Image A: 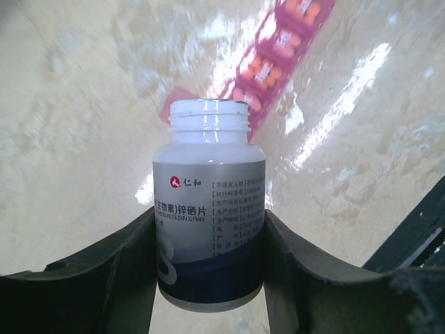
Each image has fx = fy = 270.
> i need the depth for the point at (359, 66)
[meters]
0.227 metres
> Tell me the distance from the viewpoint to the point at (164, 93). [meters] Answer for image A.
0.240 metres
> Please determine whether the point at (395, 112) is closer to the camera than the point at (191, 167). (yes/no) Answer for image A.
no
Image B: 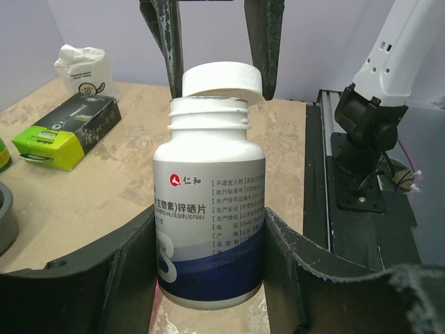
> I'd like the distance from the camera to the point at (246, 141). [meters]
0.115 metres
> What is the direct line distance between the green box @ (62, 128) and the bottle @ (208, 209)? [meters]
0.497 metres
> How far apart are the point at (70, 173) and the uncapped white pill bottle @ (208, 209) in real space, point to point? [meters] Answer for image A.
0.213 metres
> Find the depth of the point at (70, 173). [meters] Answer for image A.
0.259 metres
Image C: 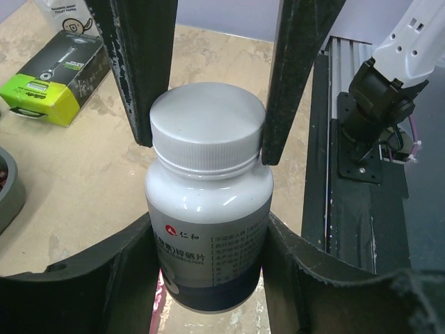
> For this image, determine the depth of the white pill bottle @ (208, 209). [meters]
0.089 metres
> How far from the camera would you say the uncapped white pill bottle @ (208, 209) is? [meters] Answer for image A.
0.102 metres
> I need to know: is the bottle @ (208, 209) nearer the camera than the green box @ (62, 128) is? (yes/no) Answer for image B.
yes
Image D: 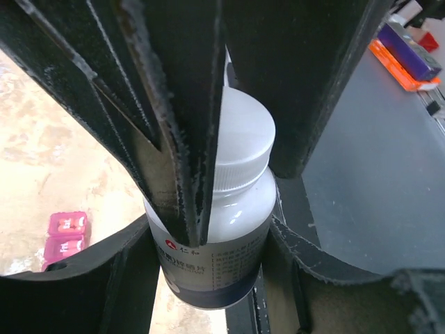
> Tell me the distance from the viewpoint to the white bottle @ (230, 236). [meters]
0.090 metres
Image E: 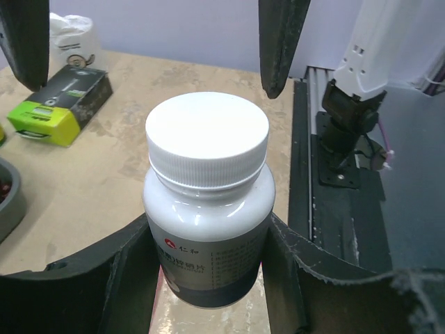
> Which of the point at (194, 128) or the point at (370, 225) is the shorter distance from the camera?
the point at (194, 128)
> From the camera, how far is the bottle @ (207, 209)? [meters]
0.085 metres
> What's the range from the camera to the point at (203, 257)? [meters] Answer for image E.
0.095 metres
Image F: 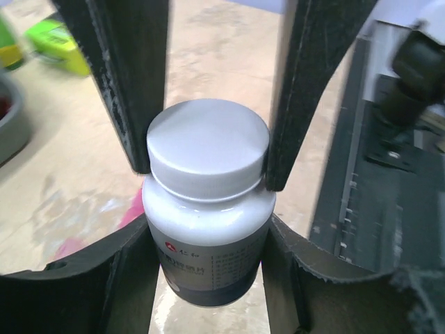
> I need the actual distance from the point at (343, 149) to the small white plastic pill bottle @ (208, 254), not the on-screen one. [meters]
0.365 metres
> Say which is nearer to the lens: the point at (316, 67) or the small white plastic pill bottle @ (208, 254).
the point at (316, 67)
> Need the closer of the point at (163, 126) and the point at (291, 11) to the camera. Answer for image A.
the point at (291, 11)
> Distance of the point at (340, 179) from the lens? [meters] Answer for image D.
0.476 metres
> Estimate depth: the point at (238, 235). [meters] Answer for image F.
0.089 metres
